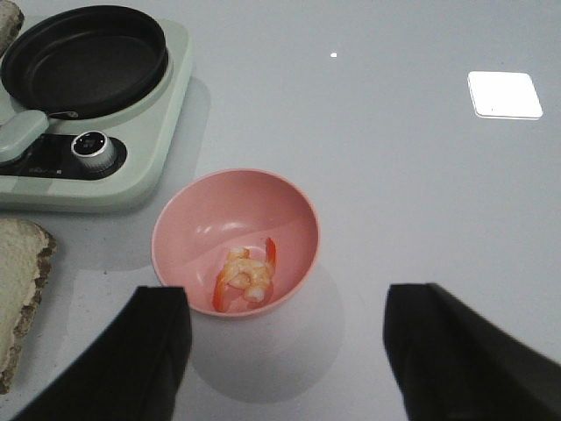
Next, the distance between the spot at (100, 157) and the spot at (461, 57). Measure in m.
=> 0.450
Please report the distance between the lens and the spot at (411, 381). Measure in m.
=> 0.095
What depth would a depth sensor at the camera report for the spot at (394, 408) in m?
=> 0.323
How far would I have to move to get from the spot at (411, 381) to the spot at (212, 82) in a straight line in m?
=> 0.493
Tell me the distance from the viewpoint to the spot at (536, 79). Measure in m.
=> 0.526
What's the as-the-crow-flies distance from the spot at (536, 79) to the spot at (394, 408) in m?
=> 0.427
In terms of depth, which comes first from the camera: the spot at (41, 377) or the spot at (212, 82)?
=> spot at (41, 377)
